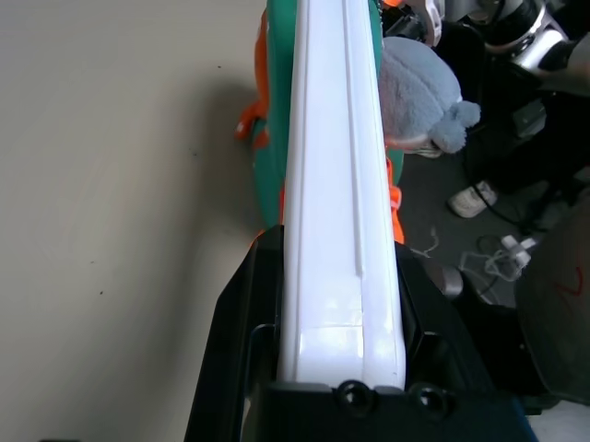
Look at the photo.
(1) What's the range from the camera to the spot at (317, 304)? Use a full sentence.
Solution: The estimated depth of the spot at (317, 304) from the camera is 8.6 cm.
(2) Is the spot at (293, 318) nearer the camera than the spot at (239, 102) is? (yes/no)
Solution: Yes
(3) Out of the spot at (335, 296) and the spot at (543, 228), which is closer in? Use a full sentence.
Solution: Weighing the spot at (335, 296) against the spot at (543, 228) for camera distance, the nearer is the spot at (335, 296).
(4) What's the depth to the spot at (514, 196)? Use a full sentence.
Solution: The camera is separated from the spot at (514, 196) by 156.8 cm.
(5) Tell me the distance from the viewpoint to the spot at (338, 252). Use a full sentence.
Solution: The estimated depth of the spot at (338, 252) from the camera is 9.3 cm.
